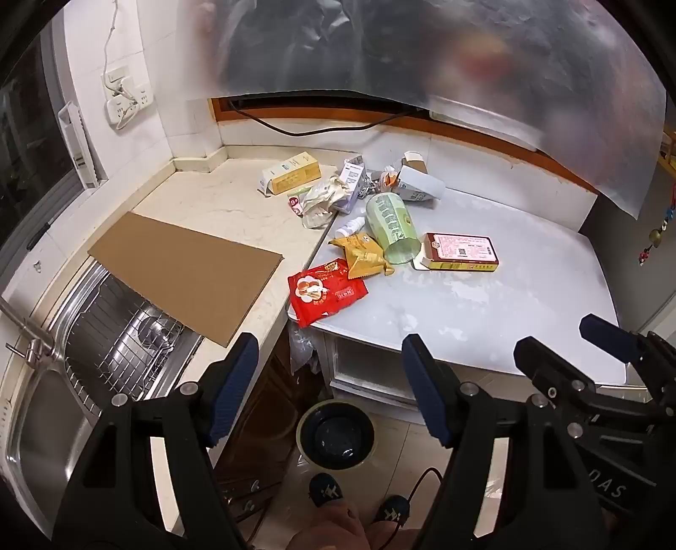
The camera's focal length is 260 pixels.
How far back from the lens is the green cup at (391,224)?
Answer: 0.376 m
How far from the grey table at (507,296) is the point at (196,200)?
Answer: 0.678 m
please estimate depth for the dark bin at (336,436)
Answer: 0.780 m
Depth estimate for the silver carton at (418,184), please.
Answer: 0.434 m
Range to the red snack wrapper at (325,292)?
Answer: 0.348 m
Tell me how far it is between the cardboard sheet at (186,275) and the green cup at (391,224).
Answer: 0.344 m
